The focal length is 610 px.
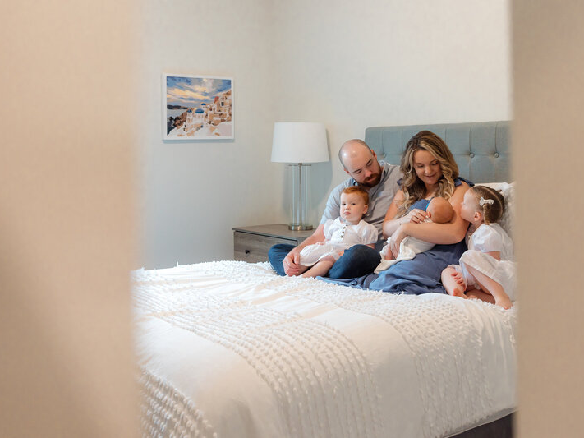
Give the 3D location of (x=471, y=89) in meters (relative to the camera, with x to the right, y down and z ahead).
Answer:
(0.87, -0.63, 2.95)

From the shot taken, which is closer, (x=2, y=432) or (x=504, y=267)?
(x=2, y=432)

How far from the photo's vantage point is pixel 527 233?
26 cm

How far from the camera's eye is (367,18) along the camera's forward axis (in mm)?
3512

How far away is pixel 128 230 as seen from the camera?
0.42 m

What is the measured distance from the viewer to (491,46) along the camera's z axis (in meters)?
2.83

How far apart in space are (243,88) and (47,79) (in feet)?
12.4

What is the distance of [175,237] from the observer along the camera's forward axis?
3863 millimetres

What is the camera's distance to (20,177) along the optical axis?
1.32 ft

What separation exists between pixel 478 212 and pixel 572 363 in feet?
6.34

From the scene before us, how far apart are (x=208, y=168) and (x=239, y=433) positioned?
290cm

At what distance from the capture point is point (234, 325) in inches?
62.3

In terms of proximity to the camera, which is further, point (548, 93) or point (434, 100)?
point (434, 100)

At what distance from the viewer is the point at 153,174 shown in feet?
12.2

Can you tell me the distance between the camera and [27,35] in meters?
0.39

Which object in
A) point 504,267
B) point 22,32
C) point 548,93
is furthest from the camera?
point 504,267

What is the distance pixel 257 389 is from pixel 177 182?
2740 millimetres

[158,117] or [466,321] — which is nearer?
[466,321]

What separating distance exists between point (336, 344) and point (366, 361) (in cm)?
8

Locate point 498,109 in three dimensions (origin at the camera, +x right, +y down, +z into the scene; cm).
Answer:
(96, -51, 281)

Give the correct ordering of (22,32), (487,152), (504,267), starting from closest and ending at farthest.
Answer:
(22,32)
(504,267)
(487,152)

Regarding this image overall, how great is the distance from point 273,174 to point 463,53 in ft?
5.63

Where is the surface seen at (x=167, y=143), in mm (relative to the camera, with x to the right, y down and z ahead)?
(-780, -475, 3806)
